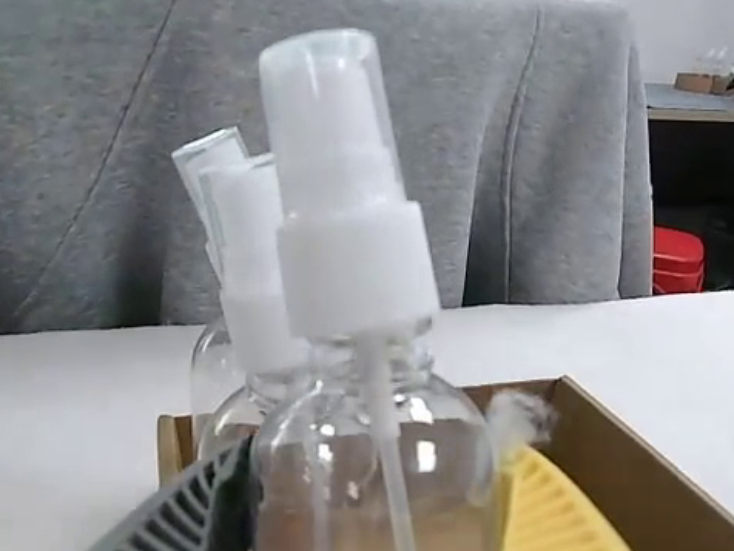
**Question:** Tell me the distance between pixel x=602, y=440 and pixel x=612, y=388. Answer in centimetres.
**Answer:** 14.8

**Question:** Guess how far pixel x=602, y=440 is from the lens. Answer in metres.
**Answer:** 0.254

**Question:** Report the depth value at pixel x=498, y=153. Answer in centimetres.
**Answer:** 47.7

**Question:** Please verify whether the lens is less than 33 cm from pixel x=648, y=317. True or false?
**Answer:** False

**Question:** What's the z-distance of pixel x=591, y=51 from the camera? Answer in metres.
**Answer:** 0.454

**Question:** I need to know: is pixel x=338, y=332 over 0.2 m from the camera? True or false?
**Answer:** False

